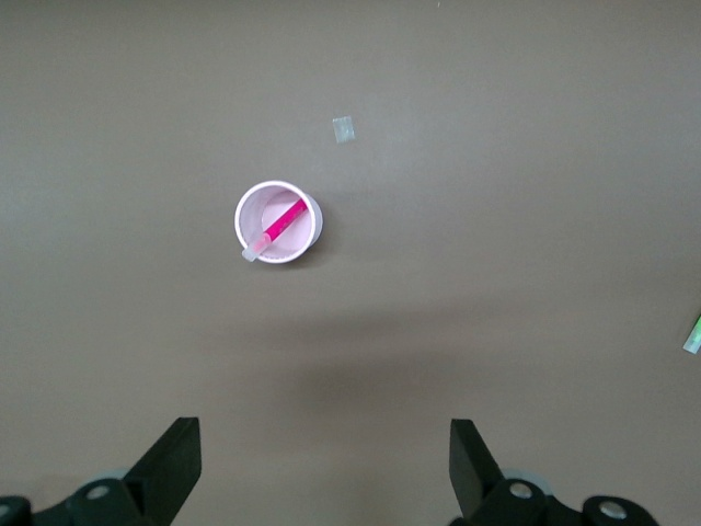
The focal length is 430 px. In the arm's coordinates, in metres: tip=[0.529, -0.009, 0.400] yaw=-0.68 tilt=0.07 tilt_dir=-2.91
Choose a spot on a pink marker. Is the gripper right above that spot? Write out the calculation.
Pink marker: at (254, 249)
Spot straight below the gripper: (359, 270)
Error right in the picture: about -0.114 m
Error up in the picture: about 0.039 m
Picture right, in the arm's axes = (cos(yaw), sin(yaw)) = (cos(-0.68), sin(-0.68)) = (0.778, -0.629)
Picture up, in the arm's axes = (-sin(yaw), cos(yaw)) = (0.629, 0.778)
Move = error right * picture right + error up * picture up = -0.114 * (0.778, -0.629) + 0.039 * (0.629, 0.778) = (-0.064, 0.102) m
Target = tip + move = (0.529, -0.009) + (-0.064, 0.102) = (0.465, 0.093) m
Distance to move = sqrt((-0.064)^2 + 0.102^2) = 0.120 m
Lined up (within 0.02 m)? 0.120 >= 0.02, so no
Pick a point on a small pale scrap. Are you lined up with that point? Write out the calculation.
Small pale scrap: at (344, 130)
Spot straight below the gripper: (359, 270)
Error right in the picture: about -0.016 m
Error up in the picture: about 0.181 m
Picture right, in the arm's axes = (cos(yaw), sin(yaw)) = (cos(-0.68), sin(-0.68)) = (0.778, -0.629)
Picture up, in the arm's axes = (-sin(yaw), cos(yaw)) = (0.629, 0.778)
Move = error right * picture right + error up * picture up = -0.016 * (0.778, -0.629) + 0.181 * (0.629, 0.778) = (0.101, 0.151) m
Target = tip + move = (0.529, -0.009) + (0.101, 0.151) = (0.630, 0.142) m
Distance to move = sqrt(0.101^2 + 0.151^2) = 0.182 m
Lined up (within 0.02 m)? 0.182 >= 0.02, so no
